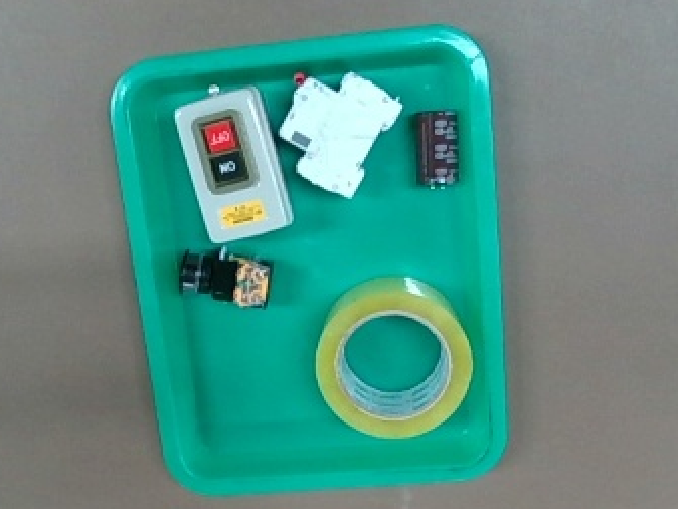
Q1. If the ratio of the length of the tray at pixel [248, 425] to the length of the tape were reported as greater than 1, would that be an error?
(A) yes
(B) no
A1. (B) no

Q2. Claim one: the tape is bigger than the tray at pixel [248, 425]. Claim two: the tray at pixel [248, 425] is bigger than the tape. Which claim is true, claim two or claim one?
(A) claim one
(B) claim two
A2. (B) claim two

